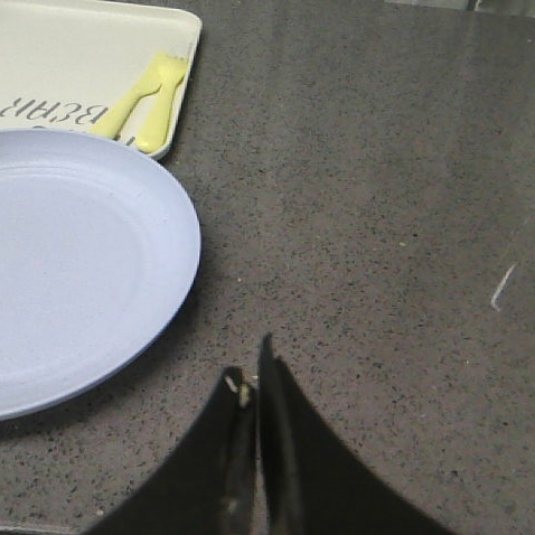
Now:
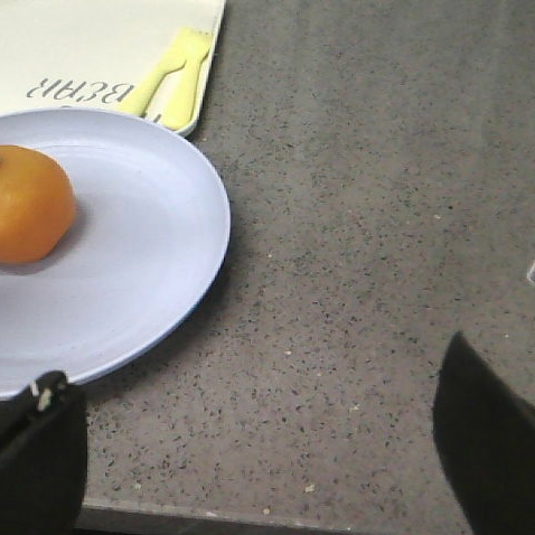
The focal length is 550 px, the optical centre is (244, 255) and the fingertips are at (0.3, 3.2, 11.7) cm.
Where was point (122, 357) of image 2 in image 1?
[87, 382]
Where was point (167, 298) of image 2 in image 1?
[134, 322]
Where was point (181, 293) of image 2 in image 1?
[149, 318]
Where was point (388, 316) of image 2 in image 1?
[354, 341]
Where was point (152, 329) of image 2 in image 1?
[119, 354]
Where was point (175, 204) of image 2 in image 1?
[146, 227]
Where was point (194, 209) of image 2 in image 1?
[165, 233]
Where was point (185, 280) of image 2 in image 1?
[153, 304]
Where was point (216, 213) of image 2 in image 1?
[187, 237]
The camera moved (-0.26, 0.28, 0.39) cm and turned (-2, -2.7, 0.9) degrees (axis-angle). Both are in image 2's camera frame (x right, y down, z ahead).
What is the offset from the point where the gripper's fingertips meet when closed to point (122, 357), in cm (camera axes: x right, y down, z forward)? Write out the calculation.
Same point in image 1: (87, 382)
Lens distortion: small
With the camera's turn undone = (87, 382) rotated by (2, 2.7, -0.9) degrees = (118, 363)
Disparity in y = 363 - 357 = 6 px, too small to triangulate
Estimated depth ≈ 26.5 cm
Right of the camera = (x - centre x) * depth / focal length = (122 - 244) * 26.5 / 550 = -5.9 cm
Down from the camera = (y - centre y) * depth / focal length = (357 - 255) * 26.5 / 550 = 4.9 cm
Offset = (right, down, depth) - fingertips = (-5.9, 4.9, 26.5) - (0.3, 3.2, 11.7) = (-6.2, 1.7, 14.8) cm
Between the fingers? no
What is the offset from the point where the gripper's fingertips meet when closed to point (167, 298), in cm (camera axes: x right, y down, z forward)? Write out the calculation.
Same point in image 1: (134, 322)
Lens distortion: small
With the camera's turn undone = (134, 322) rotated by (2, 2.7, -0.9) degrees = (162, 304)
Disparity in y = 304 - 298 = 6 px, too small to triangulate
Estimated depth ≈ 31.9 cm
Right of the camera = (x - centre x) * depth / focal length = (167 - 244) * 31.9 / 550 = -4.5 cm
Down from the camera = (y - centre y) * depth / focal length = (298 - 255) * 31.9 / 550 = 2.5 cm
Offset = (right, down, depth) - fingertips = (-4.5, 2.5, 31.9) - (0.3, 3.2, 11.7) = (-4.8, -0.7, 20.2) cm
Between the fingers? no
